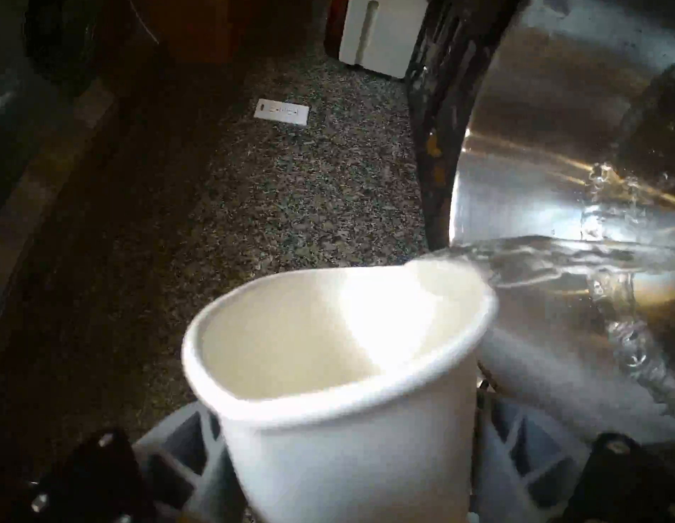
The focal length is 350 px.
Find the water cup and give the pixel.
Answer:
(346,453)

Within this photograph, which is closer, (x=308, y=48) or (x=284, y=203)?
(x=284, y=203)

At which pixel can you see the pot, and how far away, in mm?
[572,110], 181 mm

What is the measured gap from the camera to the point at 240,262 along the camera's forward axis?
21.17 inches

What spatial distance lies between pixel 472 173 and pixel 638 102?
0.104 m

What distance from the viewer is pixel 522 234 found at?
0.204m

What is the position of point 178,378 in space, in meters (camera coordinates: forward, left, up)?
(0.427, 0.205, -0.147)

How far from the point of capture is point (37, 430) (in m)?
0.356

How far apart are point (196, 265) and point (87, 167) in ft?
0.897

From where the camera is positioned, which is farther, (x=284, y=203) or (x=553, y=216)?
(x=284, y=203)

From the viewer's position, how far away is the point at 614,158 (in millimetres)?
178

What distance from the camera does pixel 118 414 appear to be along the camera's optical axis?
0.389m

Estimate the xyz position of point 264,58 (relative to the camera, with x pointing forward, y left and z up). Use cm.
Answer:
(87.6, 19.0, 52.1)

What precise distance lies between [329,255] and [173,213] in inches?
10.44

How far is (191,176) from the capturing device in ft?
2.023

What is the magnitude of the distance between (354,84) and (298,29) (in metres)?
0.320

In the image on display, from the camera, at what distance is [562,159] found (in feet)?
0.630

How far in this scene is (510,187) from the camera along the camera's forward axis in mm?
204

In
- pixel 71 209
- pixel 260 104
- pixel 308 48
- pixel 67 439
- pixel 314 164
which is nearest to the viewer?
pixel 67 439
